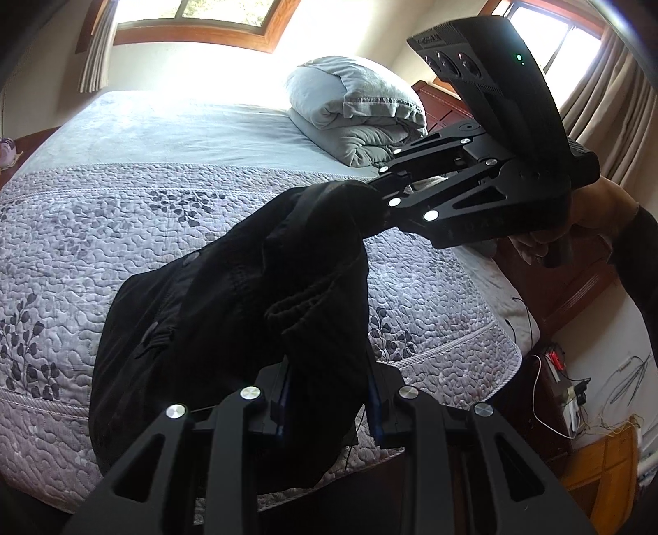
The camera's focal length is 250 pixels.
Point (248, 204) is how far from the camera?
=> 54 cm
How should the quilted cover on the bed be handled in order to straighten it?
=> Grasp an edge and pull gently.
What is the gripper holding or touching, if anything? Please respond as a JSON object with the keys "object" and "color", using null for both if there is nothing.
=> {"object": "garment", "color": "black"}
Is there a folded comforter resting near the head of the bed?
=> Yes, there is.
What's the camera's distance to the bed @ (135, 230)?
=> 35 cm
